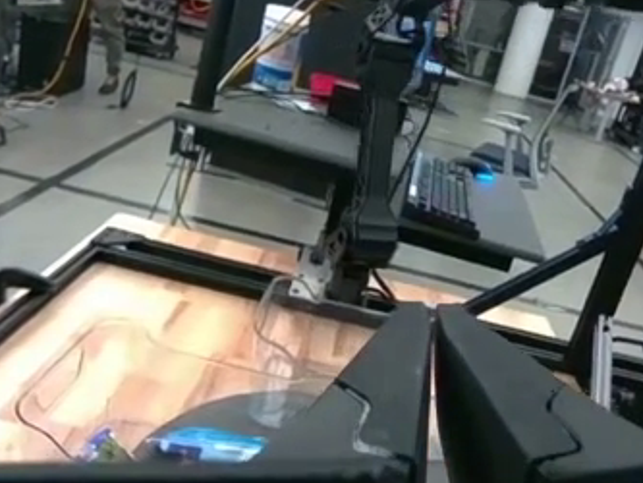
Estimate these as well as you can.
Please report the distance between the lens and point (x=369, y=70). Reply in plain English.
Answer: Point (x=369, y=70) sits 82.4 cm from the camera.
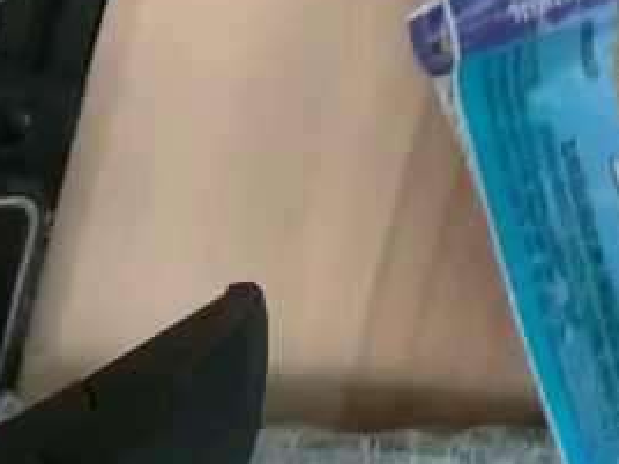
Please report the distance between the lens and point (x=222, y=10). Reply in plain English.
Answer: Point (x=222, y=10) sits 14.0 cm from the camera.
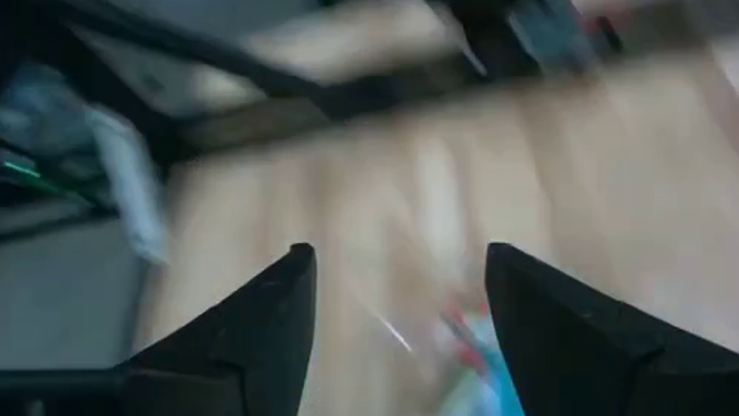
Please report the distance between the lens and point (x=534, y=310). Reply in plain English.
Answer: Point (x=534, y=310) sits 8.5 cm from the camera.
